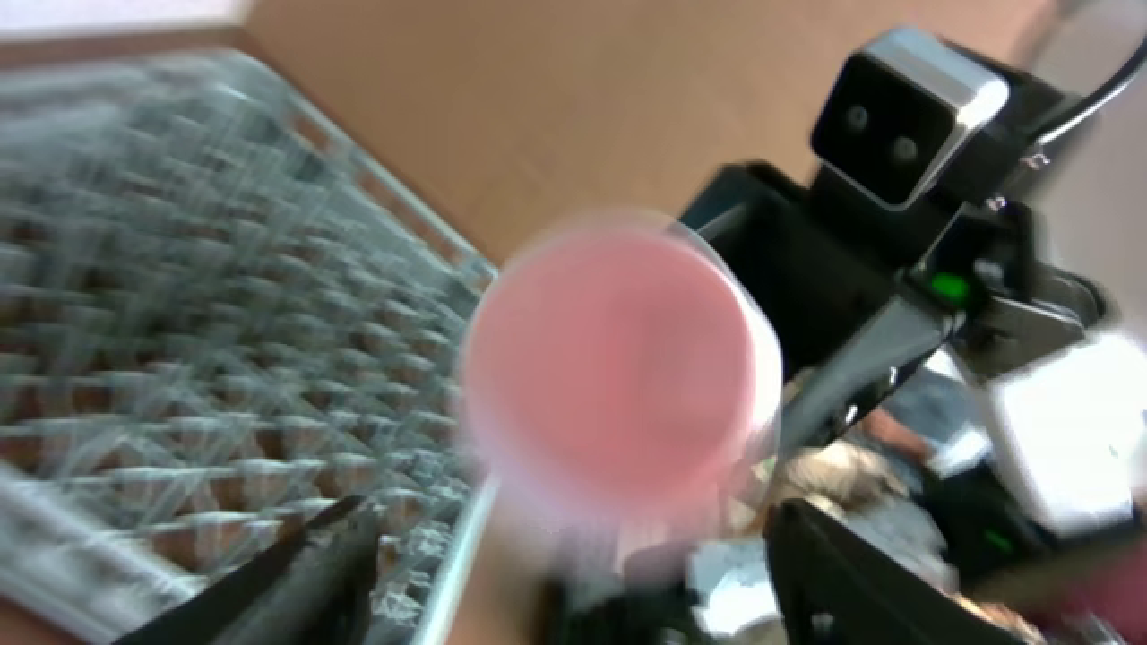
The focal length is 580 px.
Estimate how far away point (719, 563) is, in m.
0.48
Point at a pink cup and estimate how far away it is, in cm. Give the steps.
Location: (622, 350)
Endpoints: (461, 373), (780, 373)
Size in the image = 780 − 461 = 319 px
Physical size ≈ 6.9 cm
Depth = focal length × physical size / size in the image = 580 × 6.9 / 319 = 12.5 cm
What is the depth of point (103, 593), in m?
0.30
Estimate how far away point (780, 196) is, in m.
0.23
